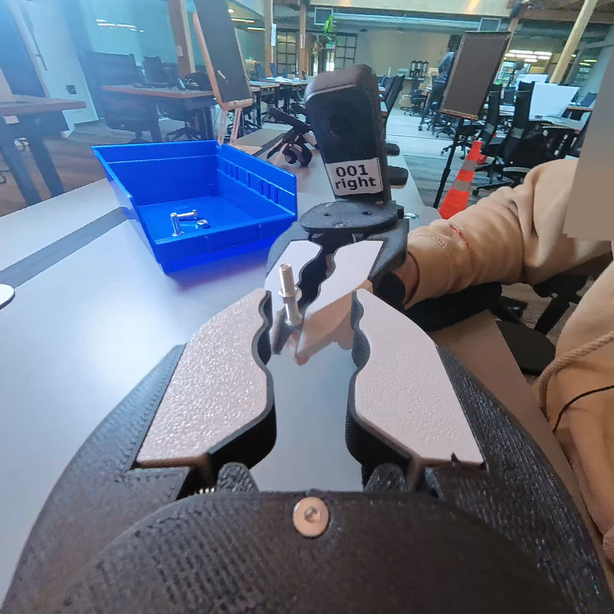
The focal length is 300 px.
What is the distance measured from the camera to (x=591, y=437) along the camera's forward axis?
0.20 metres

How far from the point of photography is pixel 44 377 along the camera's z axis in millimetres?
259

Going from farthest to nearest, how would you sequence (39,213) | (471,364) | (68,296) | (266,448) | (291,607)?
1. (39,213)
2. (68,296)
3. (471,364)
4. (266,448)
5. (291,607)

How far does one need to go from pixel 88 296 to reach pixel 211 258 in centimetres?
14.8

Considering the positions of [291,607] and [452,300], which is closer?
[291,607]

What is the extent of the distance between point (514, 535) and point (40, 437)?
0.29 meters

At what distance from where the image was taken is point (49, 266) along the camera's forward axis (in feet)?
1.31

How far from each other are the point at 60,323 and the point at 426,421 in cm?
37.2

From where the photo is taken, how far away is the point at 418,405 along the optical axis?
0.07 meters

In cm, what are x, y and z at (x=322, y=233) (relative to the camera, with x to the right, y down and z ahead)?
(1.2, -5.2, 21.5)

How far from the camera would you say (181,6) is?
4.09 metres

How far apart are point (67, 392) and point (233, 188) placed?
1.475 feet

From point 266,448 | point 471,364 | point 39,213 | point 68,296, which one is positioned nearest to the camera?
point 266,448

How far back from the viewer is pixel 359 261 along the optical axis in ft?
0.58

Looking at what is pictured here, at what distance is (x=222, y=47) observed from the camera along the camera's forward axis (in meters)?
0.98

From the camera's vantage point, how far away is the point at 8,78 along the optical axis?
3.71 meters

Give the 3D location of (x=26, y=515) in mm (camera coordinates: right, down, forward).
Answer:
(-167, 125, 180)

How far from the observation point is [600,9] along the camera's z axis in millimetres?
4954

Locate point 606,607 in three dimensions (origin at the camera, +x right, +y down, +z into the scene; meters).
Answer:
(0.044, 0.044, 0.042)

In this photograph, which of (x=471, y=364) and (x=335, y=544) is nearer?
(x=335, y=544)

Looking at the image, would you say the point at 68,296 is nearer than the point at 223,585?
No

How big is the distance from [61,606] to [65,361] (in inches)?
11.72

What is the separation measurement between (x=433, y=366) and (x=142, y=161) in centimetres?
62.3
